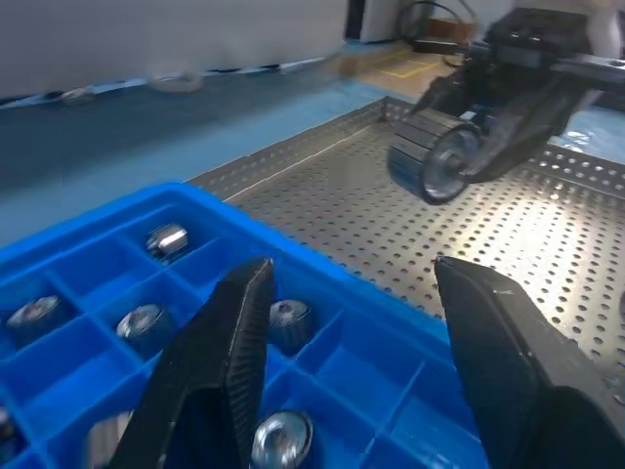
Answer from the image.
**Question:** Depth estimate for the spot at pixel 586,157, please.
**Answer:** about 18.5 inches

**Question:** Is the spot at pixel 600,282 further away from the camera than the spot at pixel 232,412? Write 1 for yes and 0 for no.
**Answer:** 1

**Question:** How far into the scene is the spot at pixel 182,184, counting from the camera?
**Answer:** about 12.1 inches

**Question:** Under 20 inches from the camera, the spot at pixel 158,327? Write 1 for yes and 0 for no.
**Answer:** 1

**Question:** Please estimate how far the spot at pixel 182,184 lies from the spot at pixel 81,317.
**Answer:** about 4.9 inches

